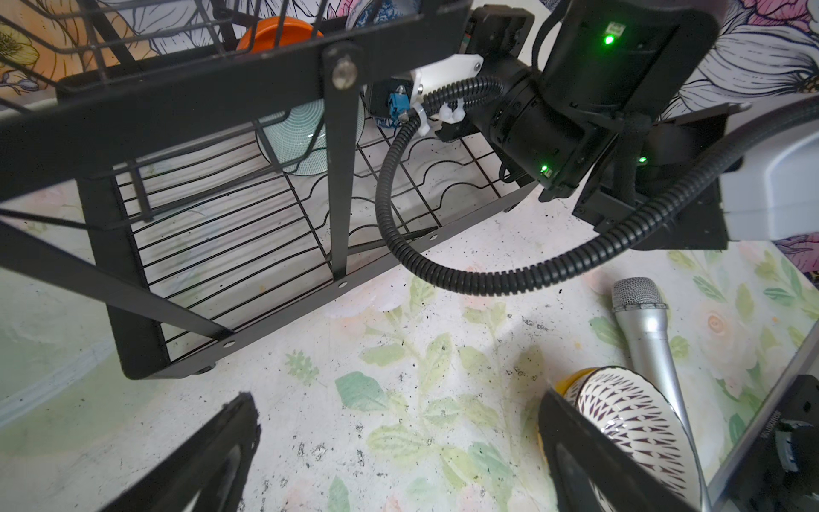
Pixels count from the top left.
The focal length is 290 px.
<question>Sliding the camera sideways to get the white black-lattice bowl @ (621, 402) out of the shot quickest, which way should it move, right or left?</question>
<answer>Left</answer>
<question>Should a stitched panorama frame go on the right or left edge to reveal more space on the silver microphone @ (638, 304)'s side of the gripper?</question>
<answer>Right</answer>
